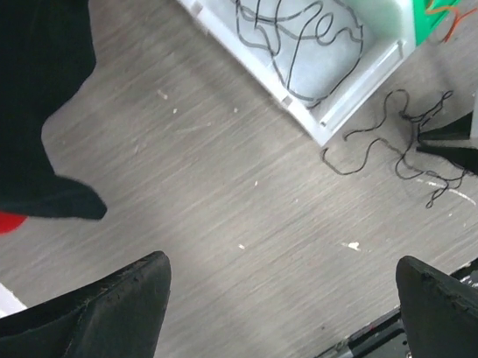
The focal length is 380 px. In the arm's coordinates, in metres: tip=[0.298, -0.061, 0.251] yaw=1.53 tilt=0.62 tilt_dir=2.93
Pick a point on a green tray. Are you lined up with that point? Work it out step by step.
Green tray: pixel (425, 21)
Spot straight below the gripper: (256, 168)
Error right in the picture ≈ 0.140 m
Error up in the picture ≈ 0.127 m
Picture right, in the arm's axes = (cos(yaw), sin(yaw)) = (cos(1.53), sin(1.53)) = (0.041, 0.999)
Picture up, in the arm's axes = (-sin(yaw), cos(yaw)) = (-0.999, 0.041)
Move = error right · picture right + error up · picture up = 0.140 · (0.041, 0.999) + 0.127 · (-0.999, 0.041) = (-0.121, 0.145) m
New position = tip + move = (0.298, -0.061) + (-0.121, 0.145) = (0.177, 0.084) m
Length of the move = √((-0.121)² + 0.145²) = 0.189 m
Lined up (within 0.02 m)? 0.189 ≥ 0.02, so no
